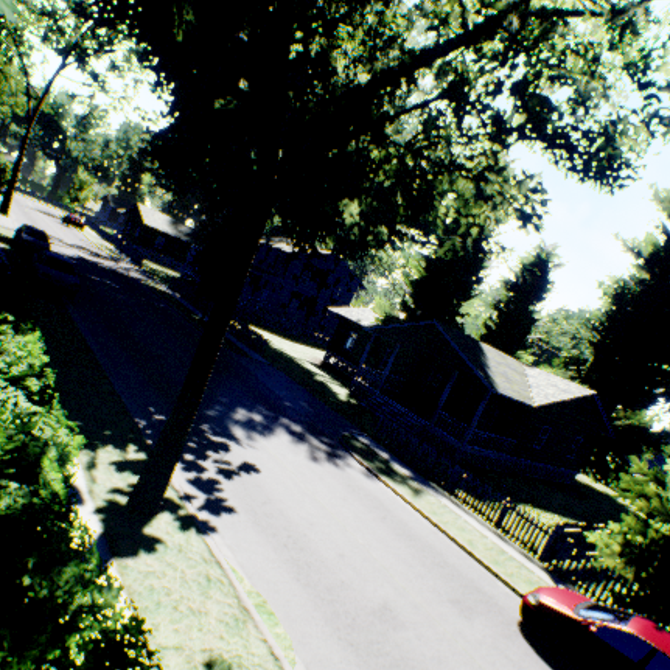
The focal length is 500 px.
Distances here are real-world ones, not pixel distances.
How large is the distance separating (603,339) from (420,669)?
3586 cm

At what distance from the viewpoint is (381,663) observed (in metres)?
8.30

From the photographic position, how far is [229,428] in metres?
16.8

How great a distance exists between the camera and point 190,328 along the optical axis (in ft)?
106

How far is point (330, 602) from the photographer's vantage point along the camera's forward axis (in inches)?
371

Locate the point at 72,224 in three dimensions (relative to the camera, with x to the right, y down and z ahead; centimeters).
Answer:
(-3485, -1436, 6687)

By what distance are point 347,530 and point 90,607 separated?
9.30 meters

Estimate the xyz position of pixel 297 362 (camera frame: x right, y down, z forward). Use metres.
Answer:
(-2.86, 2.21, 37.32)

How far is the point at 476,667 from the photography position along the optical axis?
30.5ft

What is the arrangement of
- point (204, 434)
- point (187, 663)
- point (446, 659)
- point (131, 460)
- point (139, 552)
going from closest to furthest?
point (187, 663) < point (139, 552) < point (446, 659) < point (131, 460) < point (204, 434)

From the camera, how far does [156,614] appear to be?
23.3 ft

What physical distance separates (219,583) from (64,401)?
294 inches

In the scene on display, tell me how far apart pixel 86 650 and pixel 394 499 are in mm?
13207

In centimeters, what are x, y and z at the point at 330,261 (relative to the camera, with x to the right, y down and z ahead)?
(-63, -827, 5867)

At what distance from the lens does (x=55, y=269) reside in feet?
84.5

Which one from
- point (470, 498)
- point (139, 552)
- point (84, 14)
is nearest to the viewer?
point (139, 552)

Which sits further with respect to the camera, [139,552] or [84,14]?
[84,14]

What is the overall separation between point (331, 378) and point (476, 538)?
856 inches

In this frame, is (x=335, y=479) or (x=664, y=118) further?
(x=335, y=479)

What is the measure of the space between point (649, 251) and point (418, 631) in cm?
3793

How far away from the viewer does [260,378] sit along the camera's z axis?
86.7 ft

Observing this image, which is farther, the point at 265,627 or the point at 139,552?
the point at 139,552

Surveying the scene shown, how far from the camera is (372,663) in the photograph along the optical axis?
820cm
